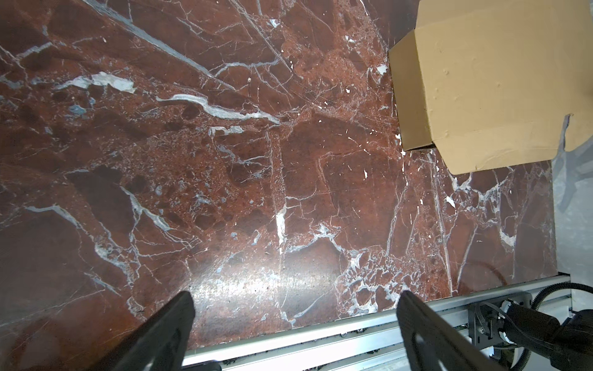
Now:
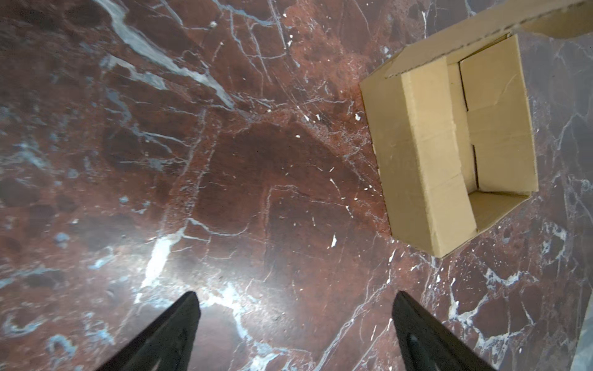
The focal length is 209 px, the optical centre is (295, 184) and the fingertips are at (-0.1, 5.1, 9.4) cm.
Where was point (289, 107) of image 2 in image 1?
[308, 106]
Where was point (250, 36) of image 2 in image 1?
[270, 75]
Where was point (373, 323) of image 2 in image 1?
[408, 213]
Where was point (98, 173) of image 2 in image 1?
[234, 193]
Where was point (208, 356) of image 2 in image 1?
[327, 268]
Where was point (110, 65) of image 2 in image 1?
[213, 132]
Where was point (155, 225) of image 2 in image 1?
[271, 208]
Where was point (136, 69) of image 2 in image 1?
[225, 127]
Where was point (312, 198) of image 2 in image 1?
[343, 154]
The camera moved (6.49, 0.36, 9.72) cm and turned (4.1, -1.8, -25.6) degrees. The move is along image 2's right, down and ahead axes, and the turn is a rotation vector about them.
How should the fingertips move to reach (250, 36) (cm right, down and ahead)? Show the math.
Same point in image 1: (270, 75)
Lens distortion: small
Corrected for the turn = (270, 75) rotated by (-4.1, 1.8, 25.6) degrees = (322, 94)
Parallax in x = 322 - 250 = 72 px
Pixels from centre = 322 - 295 = 27 px
Depth = (focal length · move right - pixels from centre · move ahead) / parallax = (209 · 6.49 - 27 · 9.72) / 72 = (1356.41 - 262.44) / 72 = 1093.97 / 72 = 15.2 cm
Right of the camera ≈ -3.3 cm
Down from the camera ≈ -10.1 cm
Offset = (right, down, depth) - fingertips = (-3.3, -10.1, 15.2) - (-0.1, 5.1, 9.4) = (-3.2, -15.2, 5.8) cm
Between the fingers? no
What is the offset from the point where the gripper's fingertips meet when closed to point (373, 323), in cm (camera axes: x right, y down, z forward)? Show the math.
Same point in image 1: (408, 213)
Lens distortion: small, but non-square pixels can throw off triangulation
Depth ≈ 21.7 cm
Right of the camera ≈ 8.1 cm
Down from the camera ≈ 13.5 cm
Offset = (right, down, depth) - fingertips = (8.1, 13.5, 21.7) - (-0.1, 5.1, 9.4) = (8.2, 8.4, 12.3) cm
Between the fingers? no
